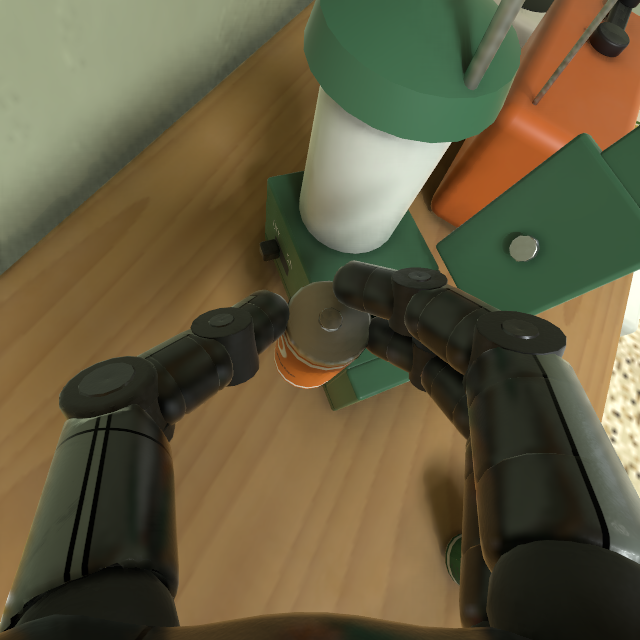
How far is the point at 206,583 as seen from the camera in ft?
0.707

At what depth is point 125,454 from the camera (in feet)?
0.207

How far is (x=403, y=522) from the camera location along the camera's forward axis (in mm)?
247

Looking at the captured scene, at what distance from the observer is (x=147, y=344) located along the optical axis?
257 mm

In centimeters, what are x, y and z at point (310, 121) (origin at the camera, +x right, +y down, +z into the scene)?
(-1.0, -20.6, 35.9)

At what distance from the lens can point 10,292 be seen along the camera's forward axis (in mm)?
252

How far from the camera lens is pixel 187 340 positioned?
0.095m

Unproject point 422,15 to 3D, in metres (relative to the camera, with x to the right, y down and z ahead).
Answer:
(0.034, -0.102, 0.116)

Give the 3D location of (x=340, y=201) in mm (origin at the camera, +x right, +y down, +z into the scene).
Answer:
(11, -63, 183)

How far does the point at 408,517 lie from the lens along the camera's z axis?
0.248m

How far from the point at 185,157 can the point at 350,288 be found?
28.3 cm

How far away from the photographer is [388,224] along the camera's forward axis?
0.202 metres

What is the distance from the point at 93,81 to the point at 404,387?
13.11 inches

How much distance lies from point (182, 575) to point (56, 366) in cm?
16.2

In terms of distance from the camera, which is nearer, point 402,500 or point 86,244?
point 402,500

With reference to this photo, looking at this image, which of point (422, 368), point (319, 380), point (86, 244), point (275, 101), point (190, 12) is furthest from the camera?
point (275, 101)

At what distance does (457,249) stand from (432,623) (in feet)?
0.804

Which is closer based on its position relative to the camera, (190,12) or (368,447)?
(368,447)

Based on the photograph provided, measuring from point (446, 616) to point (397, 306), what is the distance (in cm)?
24.9

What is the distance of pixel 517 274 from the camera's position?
0.185 meters

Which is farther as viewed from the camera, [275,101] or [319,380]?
[275,101]

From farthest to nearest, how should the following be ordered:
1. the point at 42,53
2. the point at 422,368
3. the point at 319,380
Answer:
the point at 42,53 > the point at 319,380 > the point at 422,368

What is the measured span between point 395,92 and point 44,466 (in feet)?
0.932
